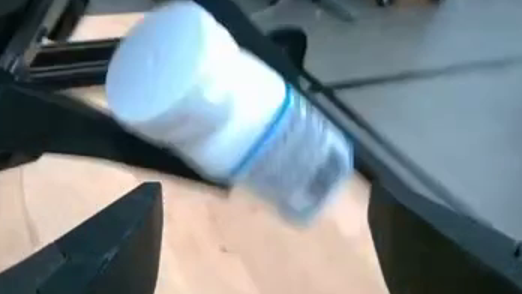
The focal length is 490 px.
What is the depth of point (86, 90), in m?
0.530
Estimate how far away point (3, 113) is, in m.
0.136
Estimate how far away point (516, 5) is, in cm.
384.9
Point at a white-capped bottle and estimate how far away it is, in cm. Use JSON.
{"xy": [197, 96], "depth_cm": 12.6}
